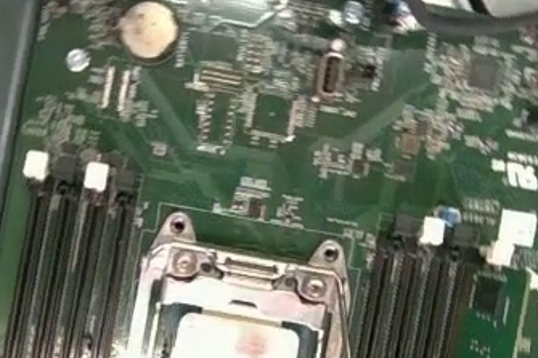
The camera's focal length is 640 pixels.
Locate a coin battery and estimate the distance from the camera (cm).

column 145, row 31, 22.3 centimeters

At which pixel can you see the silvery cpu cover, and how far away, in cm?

column 246, row 267, 22.3 centimeters

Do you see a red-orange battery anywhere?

No.

